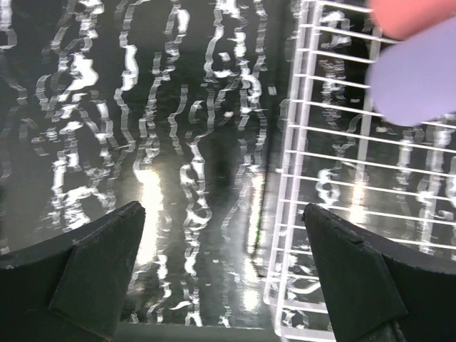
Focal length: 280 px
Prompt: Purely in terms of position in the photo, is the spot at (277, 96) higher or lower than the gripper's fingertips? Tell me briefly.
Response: In the photo, the spot at (277, 96) appears higher than the gripper's fingertips.

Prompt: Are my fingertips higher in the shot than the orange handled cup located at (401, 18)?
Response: No.

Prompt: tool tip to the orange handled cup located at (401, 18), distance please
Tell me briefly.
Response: Looks like 266 mm.

